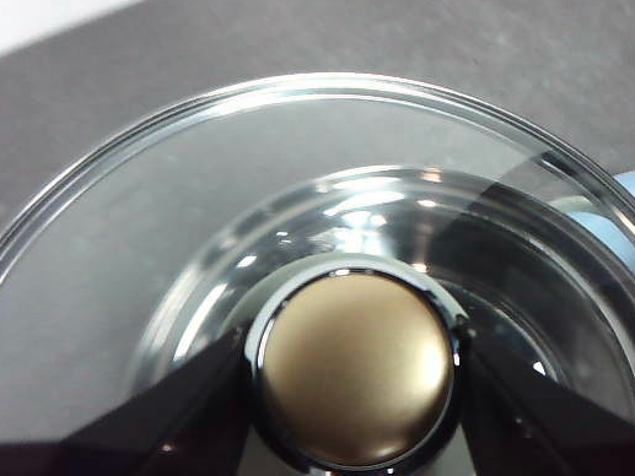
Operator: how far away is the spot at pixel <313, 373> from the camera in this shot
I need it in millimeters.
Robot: 102 millimeters
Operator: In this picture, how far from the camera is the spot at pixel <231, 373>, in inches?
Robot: 4.1 inches
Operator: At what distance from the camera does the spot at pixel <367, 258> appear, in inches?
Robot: 4.4 inches
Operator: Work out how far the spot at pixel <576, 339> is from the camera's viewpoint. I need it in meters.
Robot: 0.161 meters
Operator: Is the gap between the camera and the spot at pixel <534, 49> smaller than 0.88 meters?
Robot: yes
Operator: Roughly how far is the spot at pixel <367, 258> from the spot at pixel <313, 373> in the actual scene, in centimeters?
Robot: 2.5 centimeters
